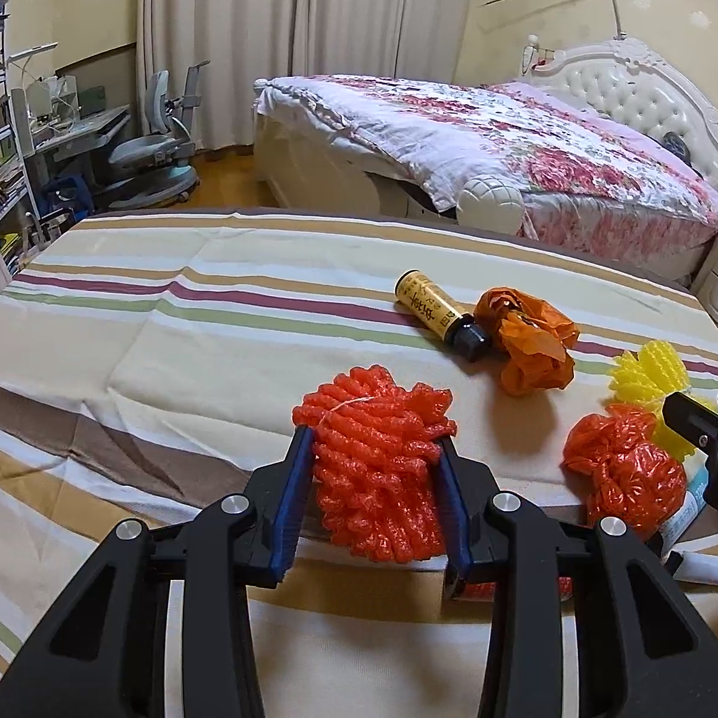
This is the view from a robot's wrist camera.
> Could you check which is nearer to the camera, the yellow-labelled bottle @ x=433, y=308 or the crumpled orange bag @ x=534, y=349?
The crumpled orange bag
> How wide do my fingers need to spread to hold the yellow-labelled bottle @ x=433, y=308?
Roughly 0.023 metres
> Depth of the striped tablecloth @ x=156, y=361 from the viewer?
Roughly 0.191 metres
